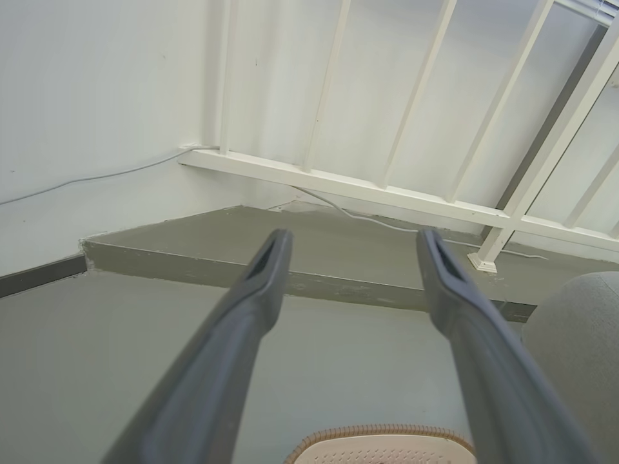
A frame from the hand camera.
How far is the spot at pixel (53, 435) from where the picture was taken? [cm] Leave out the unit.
45.8
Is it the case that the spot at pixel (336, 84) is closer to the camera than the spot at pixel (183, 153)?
No
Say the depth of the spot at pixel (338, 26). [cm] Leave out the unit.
56.7
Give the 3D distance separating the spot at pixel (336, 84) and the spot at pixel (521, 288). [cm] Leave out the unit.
78.9
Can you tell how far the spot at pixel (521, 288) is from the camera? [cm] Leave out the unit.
85.0
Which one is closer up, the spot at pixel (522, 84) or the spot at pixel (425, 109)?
spot at pixel (522, 84)
